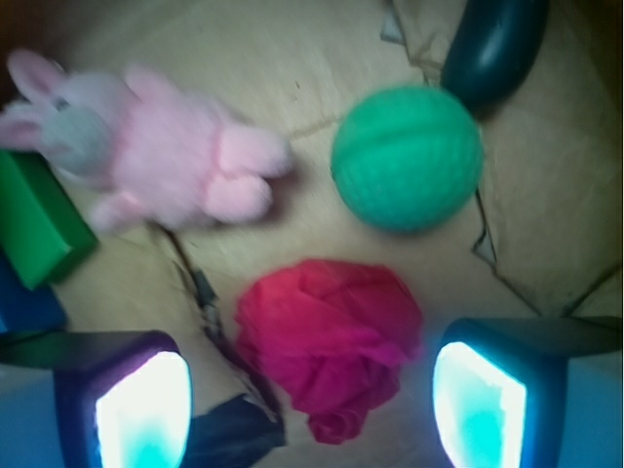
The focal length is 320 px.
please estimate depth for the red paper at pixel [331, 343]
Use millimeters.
67
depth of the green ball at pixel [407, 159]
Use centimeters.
7.3
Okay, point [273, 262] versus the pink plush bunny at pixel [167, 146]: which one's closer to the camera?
pink plush bunny at pixel [167, 146]
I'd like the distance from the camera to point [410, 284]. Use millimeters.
109
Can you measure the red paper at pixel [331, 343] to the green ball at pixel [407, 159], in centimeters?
4.4
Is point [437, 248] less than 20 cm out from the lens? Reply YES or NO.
YES
